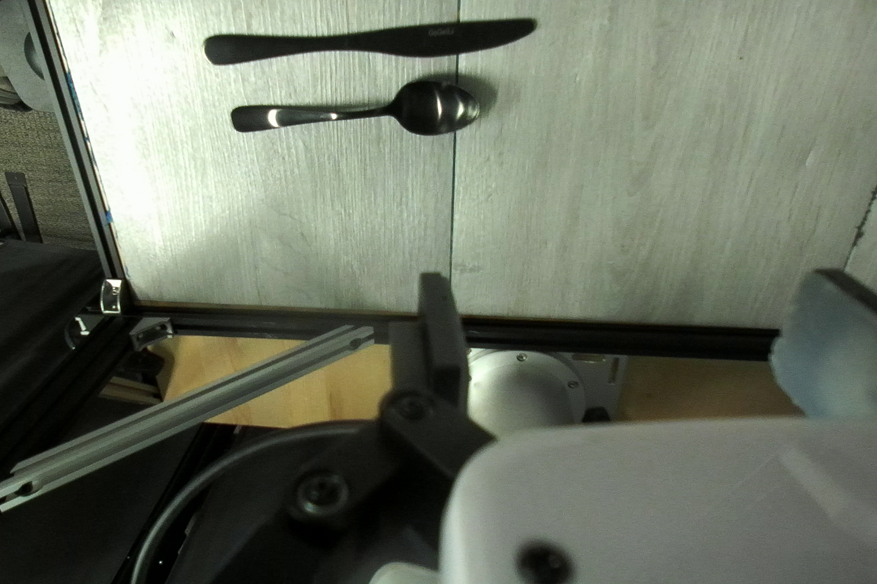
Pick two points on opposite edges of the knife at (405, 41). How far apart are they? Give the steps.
Real size ≈ 23.6 cm
Edges: (205, 52), (526, 35)
Size in pixels = √((526 - 205)² + (52 - 35)²) = 321 px
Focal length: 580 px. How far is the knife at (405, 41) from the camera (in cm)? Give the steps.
Distance from the camera = focal length · real size / size in pixels = 580 · 23.6 / 321 = 42.6 cm
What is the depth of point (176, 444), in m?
1.009
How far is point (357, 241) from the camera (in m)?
0.508
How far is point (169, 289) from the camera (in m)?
0.565
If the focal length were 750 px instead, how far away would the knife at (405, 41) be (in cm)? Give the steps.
Distance from the camera = focal length · real size / size in pixels = 750 · 23.6 / 321 = 55.1 cm
